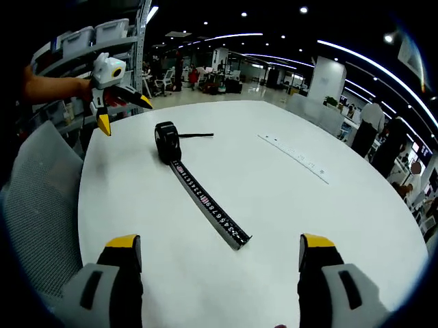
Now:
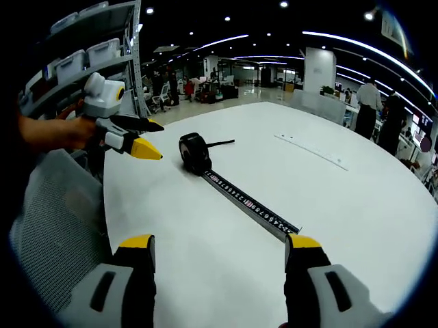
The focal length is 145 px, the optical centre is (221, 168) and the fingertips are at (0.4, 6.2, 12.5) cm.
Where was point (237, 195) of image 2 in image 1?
[195, 189]
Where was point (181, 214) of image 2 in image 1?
[140, 199]
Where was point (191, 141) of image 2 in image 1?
[164, 129]
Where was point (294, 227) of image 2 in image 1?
[245, 233]
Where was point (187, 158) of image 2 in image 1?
[159, 145]
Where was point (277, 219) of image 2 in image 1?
[229, 221]
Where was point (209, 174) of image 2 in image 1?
[176, 164]
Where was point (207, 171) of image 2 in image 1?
[176, 161]
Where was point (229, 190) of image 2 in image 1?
[190, 183]
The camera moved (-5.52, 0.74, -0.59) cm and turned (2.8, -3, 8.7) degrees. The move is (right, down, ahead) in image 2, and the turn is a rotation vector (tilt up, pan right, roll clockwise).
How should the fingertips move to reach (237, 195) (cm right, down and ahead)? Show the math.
Same point in image 1: (195, 189)
Lens distortion: small
With the camera's turn undone = (195, 189) rotated by (-2.8, 3, -8.7) degrees = (207, 199)
Disparity in x = 207 - 237 = -30 px
Pixels from centre = 207 - 221 = -14 px
Depth = (focal length × move right - pixels from centre × move ahead) / disparity = (145 × (-5.52) - (-14) × (-0.59)) / (-30) = (-800.4 - 8.26) / (-30) = -808.66 / (-30) = 27.0 cm
Right of the camera = (x - centre x) × depth / focal length = (237 - 221) × 27.0 / 145 = 3.0 cm
Down from the camera = (y - centre y) × depth / focal length = (195 - 168) × 27.0 / 145 = 5.0 cm
From the fingertips = (right, down, depth) - fingertips = (3.0, 5.0, 27.0) - (0.4, 6.2, 12.5) = (2.6, -1.2, 14.5) cm
If I closed now, would that point be between the fingertips? no
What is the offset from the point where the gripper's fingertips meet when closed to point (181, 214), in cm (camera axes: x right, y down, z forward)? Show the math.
Same point in image 1: (140, 199)
Lens distortion: too large to triangulate
Depth by eye ≈ 24.4 cm
Right of the camera ≈ -7.3 cm
Down from the camera ≈ 8.3 cm
From the fingertips = (right, down, depth) - fingertips = (-7.3, 8.3, 24.4) - (0.4, 6.2, 12.5) = (-7.7, 2.1, 11.9) cm
If I closed now, would that point be between the fingertips? no
